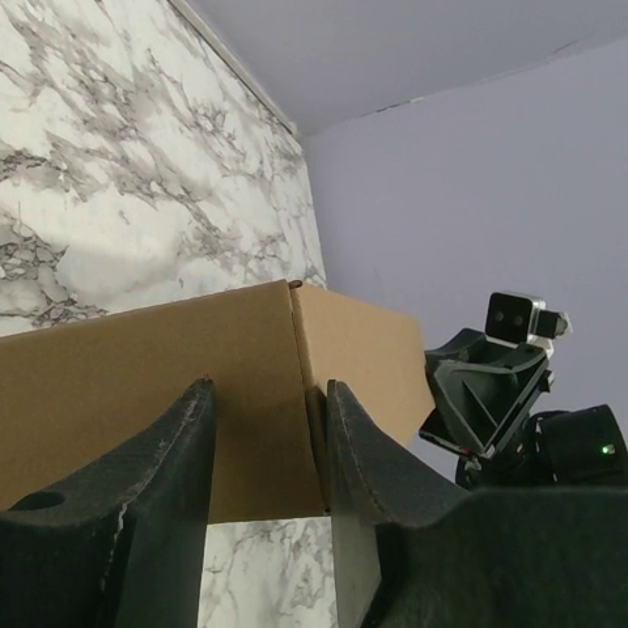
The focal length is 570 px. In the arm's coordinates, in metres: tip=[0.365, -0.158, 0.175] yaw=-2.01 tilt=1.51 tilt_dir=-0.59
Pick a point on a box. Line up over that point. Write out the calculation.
Box: at (64, 393)
Spot straight below the gripper: (268, 392)
Error right in the picture ~ -0.012 m
Error up in the picture ~ 0.005 m
Picture right, in the arm's axes = (cos(yaw), sin(yaw)) = (cos(-2.01), sin(-2.01)) = (-0.425, -0.905)
Picture up, in the arm's axes = (-sin(yaw), cos(yaw)) = (0.905, -0.425)
Move = error right * picture right + error up * picture up = -0.012 * (-0.425, -0.905) + 0.005 * (0.905, -0.425) = (0.010, 0.009) m
Goal = tip + move = (0.365, -0.158) + (0.010, 0.009) = (0.375, -0.149) m
Distance to move = sqrt(0.010**2 + 0.009**2) = 0.013 m
Lined up before moving (within 0.02 m)? 0.013 < 0.02, so yes
